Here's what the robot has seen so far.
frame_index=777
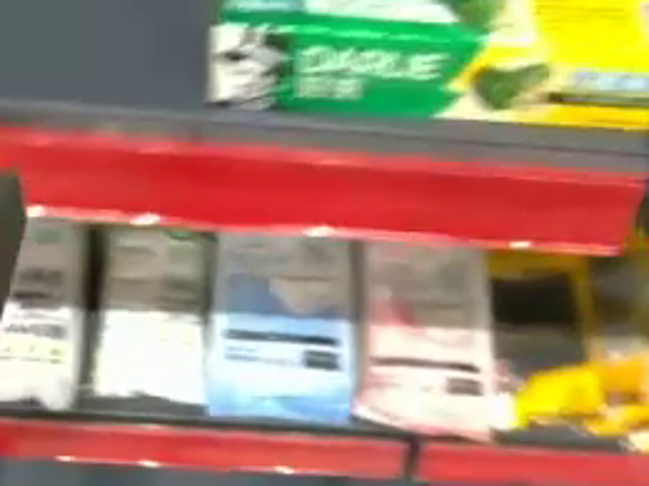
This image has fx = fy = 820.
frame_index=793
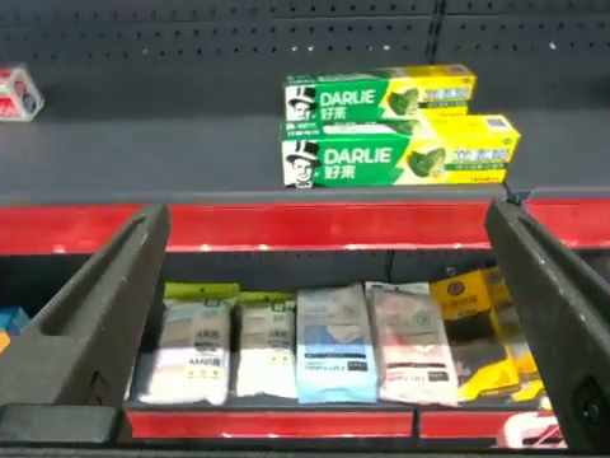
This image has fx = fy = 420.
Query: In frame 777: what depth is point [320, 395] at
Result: 684 millimeters or so.
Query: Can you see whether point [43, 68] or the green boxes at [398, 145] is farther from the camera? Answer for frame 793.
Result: That's point [43, 68].
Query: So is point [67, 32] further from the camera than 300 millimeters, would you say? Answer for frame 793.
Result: Yes.
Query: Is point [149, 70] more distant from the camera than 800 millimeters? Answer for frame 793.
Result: No.
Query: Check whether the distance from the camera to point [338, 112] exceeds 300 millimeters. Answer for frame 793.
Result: Yes.
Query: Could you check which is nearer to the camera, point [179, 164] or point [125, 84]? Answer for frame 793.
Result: Point [179, 164] is closest.
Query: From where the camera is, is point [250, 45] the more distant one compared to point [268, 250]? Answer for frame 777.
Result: No.
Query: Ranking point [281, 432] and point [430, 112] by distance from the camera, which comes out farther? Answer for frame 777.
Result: Point [281, 432] is farther.
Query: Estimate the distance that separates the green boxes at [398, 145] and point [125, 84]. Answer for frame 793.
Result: Somewhere around 368 millimeters.
